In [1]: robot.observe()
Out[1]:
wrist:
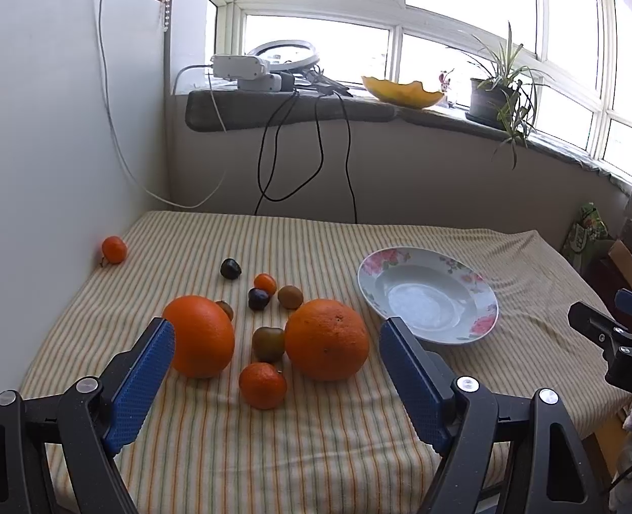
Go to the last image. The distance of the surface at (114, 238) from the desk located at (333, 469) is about 14.7 inches.
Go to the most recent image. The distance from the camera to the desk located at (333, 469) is 7.5 inches.
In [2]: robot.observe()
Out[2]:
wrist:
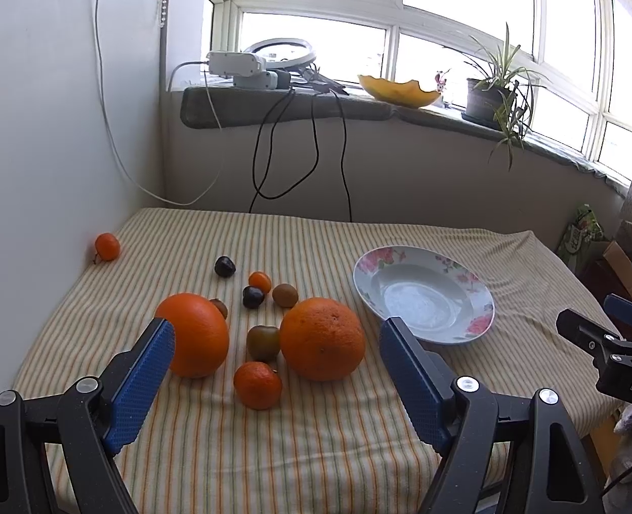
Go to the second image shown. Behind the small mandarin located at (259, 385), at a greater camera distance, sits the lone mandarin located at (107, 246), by 4.8 inches.
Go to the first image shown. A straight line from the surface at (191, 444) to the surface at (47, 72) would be 14.7 inches long.
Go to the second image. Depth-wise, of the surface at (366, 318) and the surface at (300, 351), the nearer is the surface at (300, 351).
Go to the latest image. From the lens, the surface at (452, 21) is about 41.4 inches away.
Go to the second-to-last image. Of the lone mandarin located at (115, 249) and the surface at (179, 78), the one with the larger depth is the surface at (179, 78).
